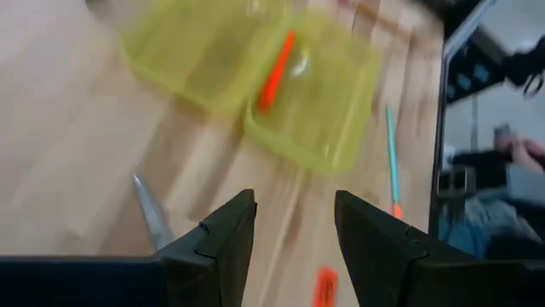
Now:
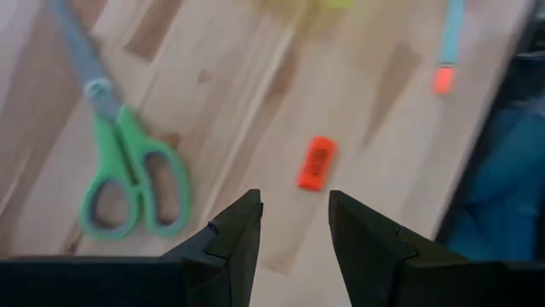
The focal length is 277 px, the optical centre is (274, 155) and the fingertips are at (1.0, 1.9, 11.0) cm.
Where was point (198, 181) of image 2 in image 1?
out of view
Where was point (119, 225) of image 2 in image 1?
out of view
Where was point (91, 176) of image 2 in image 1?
out of view
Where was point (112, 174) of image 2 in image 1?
out of view
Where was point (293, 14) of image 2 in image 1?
[296, 178]
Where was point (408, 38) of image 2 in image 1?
[370, 186]
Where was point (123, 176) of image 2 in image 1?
out of view
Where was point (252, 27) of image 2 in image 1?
[271, 190]
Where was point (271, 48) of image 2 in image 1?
[284, 203]
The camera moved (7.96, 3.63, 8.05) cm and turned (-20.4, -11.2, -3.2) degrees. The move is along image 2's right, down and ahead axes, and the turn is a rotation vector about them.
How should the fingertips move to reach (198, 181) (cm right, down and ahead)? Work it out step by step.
Same point in image 1: out of view, so can't triangulate
Depth ≈ 23.6 cm
Right of the camera = (x − centre x) × depth ÷ focal length = (198 − 274) × 23.6 ÷ 277 = -6.5 cm
Down from the camera = (y − centre y) × depth ÷ focal length = (181 − 155) × 23.6 ÷ 277 = 2.2 cm
Offset = (right, down, depth) − fingertips = (-6.5, 2.2, 23.6) − (1.0, 1.9, 11.0) = (-7.5, 0.3, 12.6) cm
Would closing now pinch that exact spot? no
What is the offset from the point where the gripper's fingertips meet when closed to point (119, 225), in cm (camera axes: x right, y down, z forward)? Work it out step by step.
Same point in image 1: out of view, so can't triangulate
Depth ≈ 22.2 cm
Right of the camera ≈ -12.6 cm
Down from the camera ≈ 5.6 cm
Offset = (right, down, depth) − fingertips = (-12.6, 5.6, 22.2) − (1.0, 1.9, 11.0) = (-13.6, 3.7, 11.2) cm
Would closing now pinch that exact spot? no
